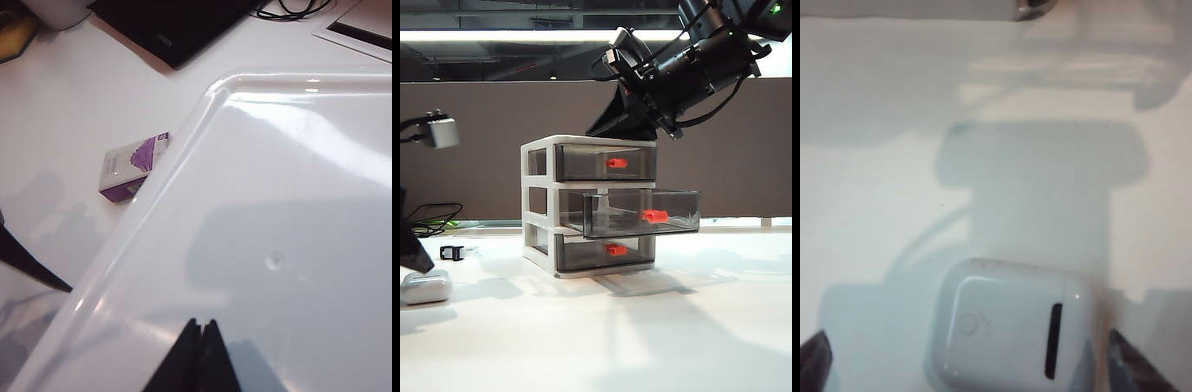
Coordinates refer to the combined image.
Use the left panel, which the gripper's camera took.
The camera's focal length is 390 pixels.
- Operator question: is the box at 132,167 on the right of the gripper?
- No
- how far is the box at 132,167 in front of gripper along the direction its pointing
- 10.7 inches
